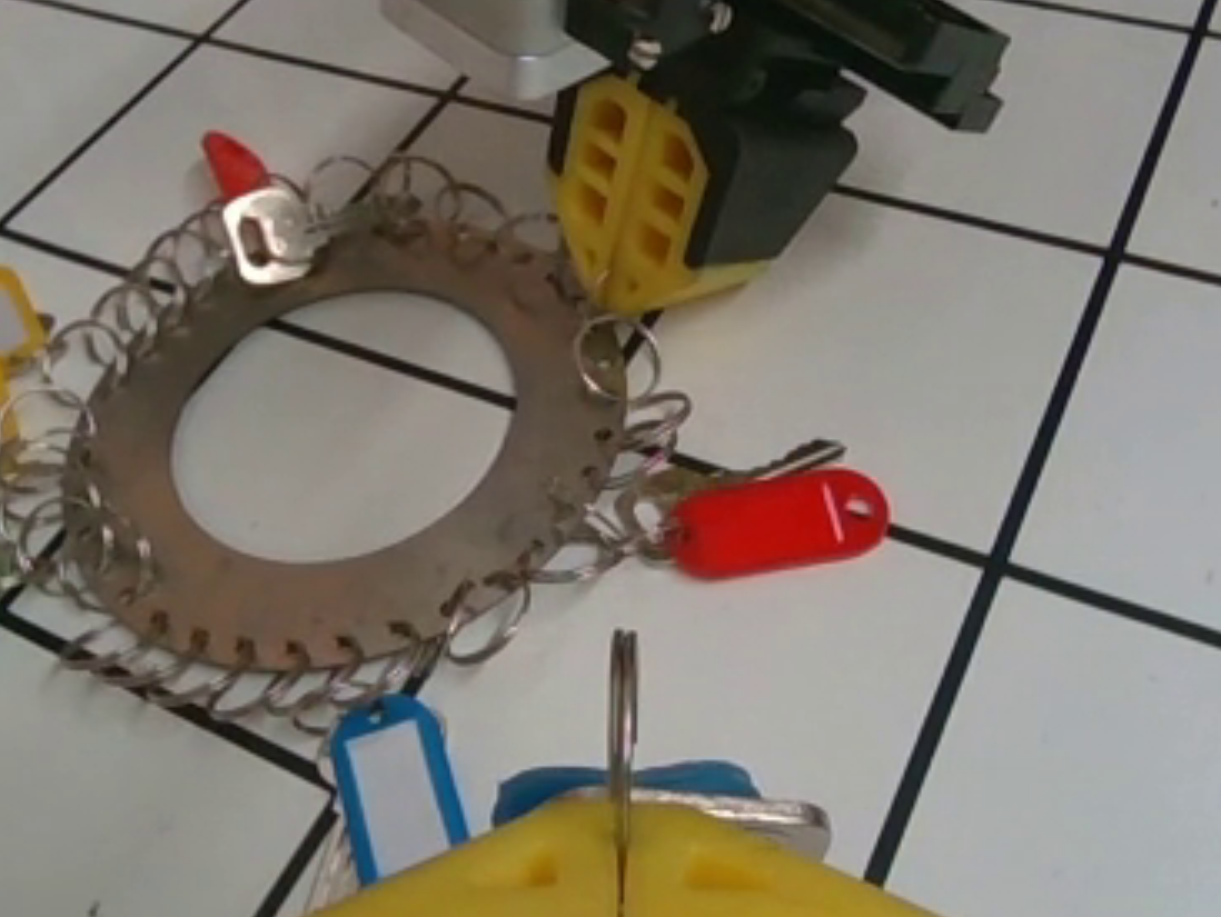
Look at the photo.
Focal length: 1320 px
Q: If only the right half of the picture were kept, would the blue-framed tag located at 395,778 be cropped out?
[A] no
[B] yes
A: [B] yes
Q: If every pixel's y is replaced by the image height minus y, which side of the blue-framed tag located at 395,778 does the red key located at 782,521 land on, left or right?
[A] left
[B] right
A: [B] right
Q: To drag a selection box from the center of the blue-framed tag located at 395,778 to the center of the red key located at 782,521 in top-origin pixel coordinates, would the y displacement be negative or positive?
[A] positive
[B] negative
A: [B] negative
